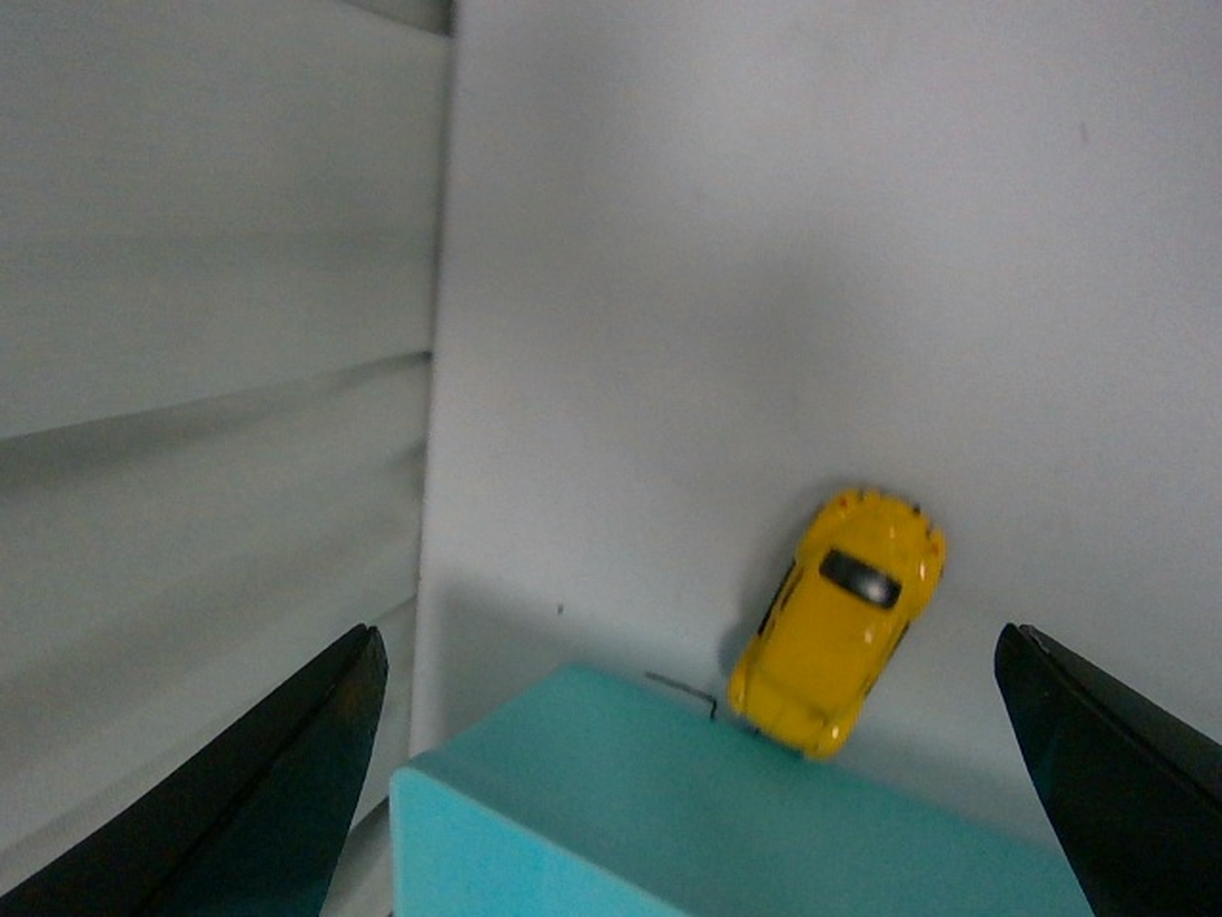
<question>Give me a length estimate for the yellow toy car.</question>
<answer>9.9 centimeters.</answer>
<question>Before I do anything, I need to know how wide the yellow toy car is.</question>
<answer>4.1 centimeters.</answer>
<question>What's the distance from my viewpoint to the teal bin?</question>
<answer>26.2 centimeters.</answer>
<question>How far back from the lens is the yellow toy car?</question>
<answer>24.6 centimeters.</answer>
